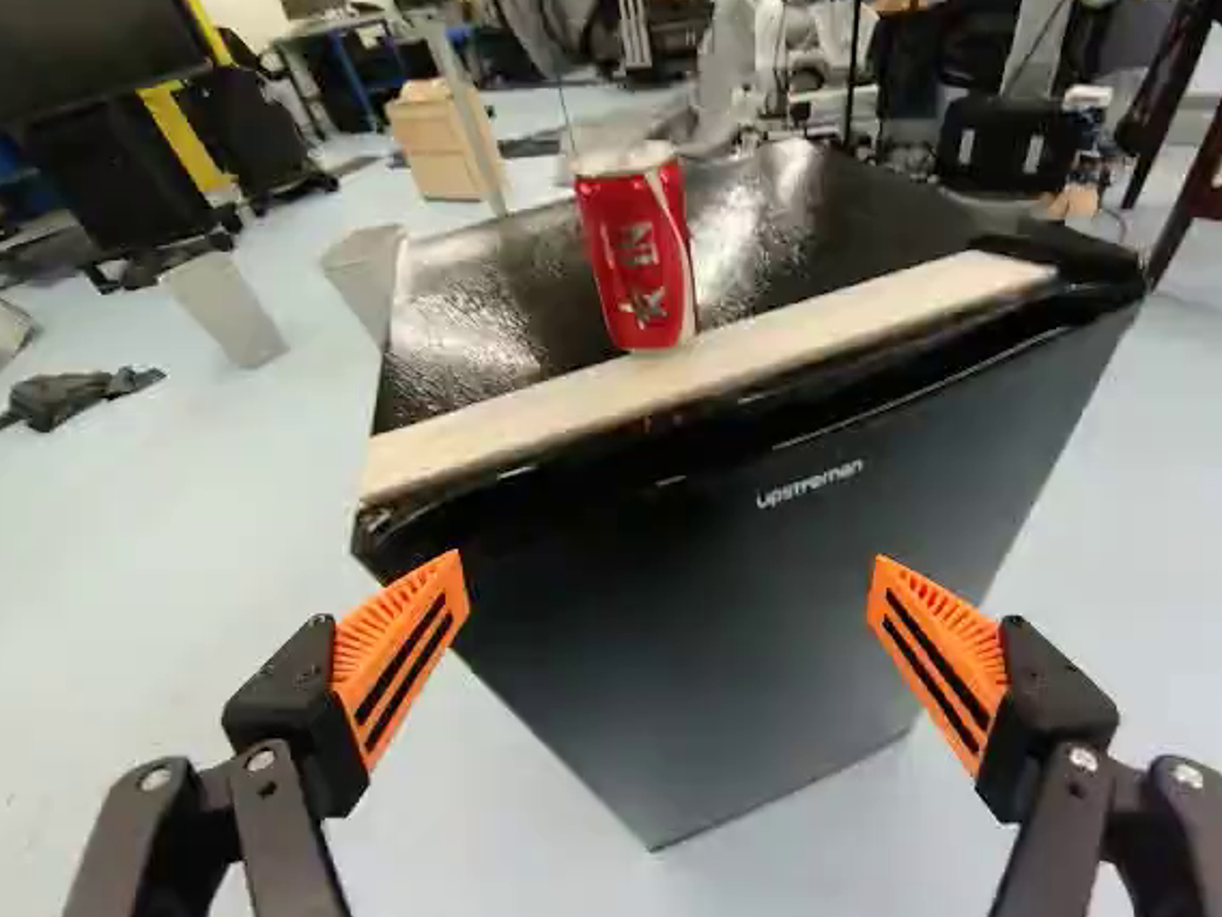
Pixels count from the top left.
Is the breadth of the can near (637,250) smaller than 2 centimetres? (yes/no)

No

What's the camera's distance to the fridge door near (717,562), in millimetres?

334 millimetres

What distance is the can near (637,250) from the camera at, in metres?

0.269 metres

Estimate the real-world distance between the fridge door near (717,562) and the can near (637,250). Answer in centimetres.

19.4 centimetres

